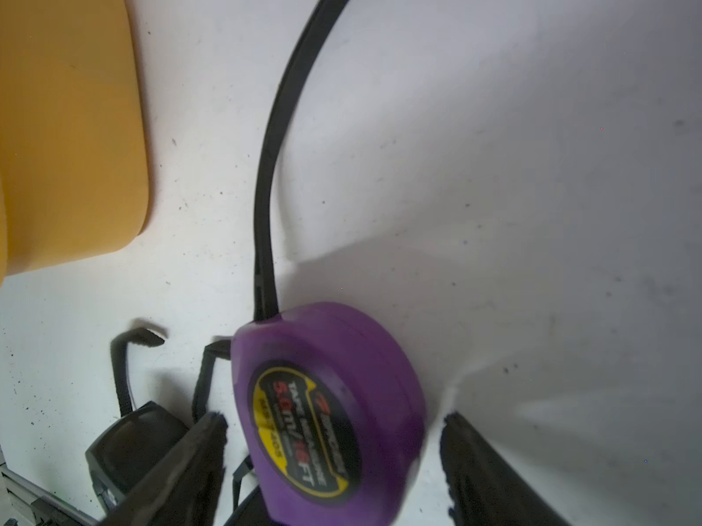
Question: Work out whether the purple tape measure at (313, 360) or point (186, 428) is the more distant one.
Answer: point (186, 428)

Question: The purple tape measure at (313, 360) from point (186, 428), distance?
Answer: roughly 14.1 centimeters

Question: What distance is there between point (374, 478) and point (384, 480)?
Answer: That's roughly 0.3 centimeters.

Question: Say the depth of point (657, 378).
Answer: Around 8.0 centimeters.

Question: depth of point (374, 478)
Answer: 8.1 centimeters.

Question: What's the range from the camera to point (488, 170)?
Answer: About 8.6 centimeters.

